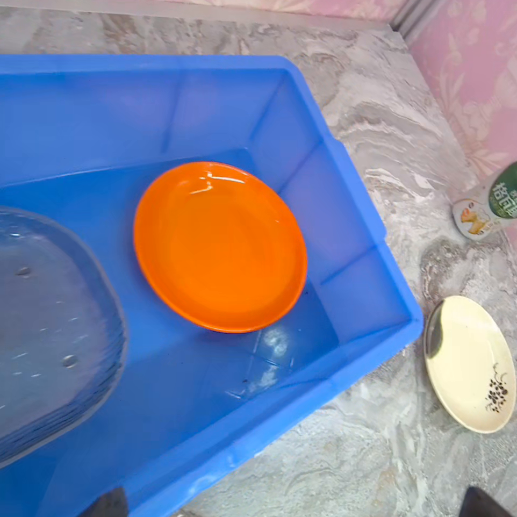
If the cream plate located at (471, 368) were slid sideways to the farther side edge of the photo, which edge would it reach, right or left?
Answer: left
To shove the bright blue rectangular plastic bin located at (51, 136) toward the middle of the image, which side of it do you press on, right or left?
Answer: left
